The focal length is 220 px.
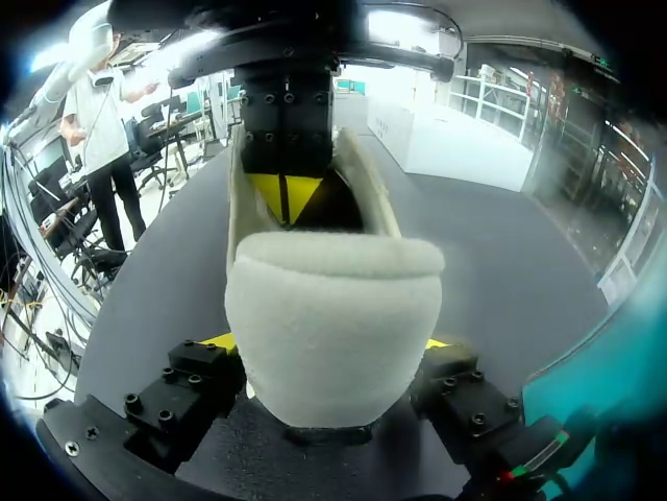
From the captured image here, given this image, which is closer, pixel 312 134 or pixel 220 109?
pixel 312 134

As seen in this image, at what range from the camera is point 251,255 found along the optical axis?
5.5cm

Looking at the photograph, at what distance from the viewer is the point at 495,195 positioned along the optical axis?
0.962 feet

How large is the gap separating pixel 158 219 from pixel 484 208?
475 millimetres

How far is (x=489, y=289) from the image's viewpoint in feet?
0.528

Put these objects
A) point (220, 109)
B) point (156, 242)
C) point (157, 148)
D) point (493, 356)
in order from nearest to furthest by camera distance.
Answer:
point (493, 356)
point (156, 242)
point (220, 109)
point (157, 148)

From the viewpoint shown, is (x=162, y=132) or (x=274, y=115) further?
(x=162, y=132)

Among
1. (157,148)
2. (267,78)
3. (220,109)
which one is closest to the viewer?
(267,78)

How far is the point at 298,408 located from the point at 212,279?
5.72 inches

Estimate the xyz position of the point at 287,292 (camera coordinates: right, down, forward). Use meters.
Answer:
(-0.009, 0.010, 0.052)

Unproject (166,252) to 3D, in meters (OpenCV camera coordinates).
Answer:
(-0.180, 0.000, 0.200)

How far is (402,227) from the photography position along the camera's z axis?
22.3 cm

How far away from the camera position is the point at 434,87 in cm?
311.7

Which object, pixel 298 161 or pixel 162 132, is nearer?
pixel 298 161

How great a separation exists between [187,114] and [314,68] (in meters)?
2.390

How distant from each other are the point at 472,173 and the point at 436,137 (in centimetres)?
10.6

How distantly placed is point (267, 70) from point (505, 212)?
1.184ft

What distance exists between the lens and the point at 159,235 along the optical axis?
0.222 m

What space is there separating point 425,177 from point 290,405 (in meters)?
0.351

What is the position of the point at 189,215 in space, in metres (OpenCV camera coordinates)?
(-0.182, -0.048, 0.249)

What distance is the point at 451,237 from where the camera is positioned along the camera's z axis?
0.696ft

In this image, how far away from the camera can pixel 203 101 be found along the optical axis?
147.0cm

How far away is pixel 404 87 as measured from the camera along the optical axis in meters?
3.200
